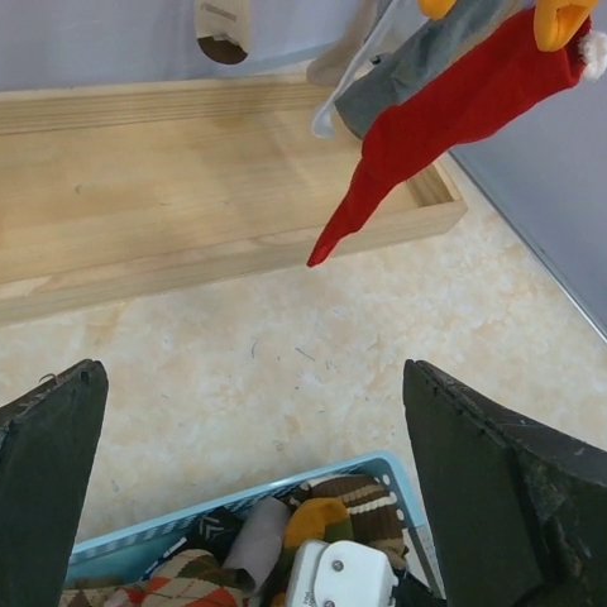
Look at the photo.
Suppose the sock located at <506, 75> gets flicked horizontally so it crosses the whole picture before leaving. Does it go right or left?
Answer:
left
To look directly at the orange clip located at <554, 34>, should a person facing the camera head-on turn left or right?
Answer:
left
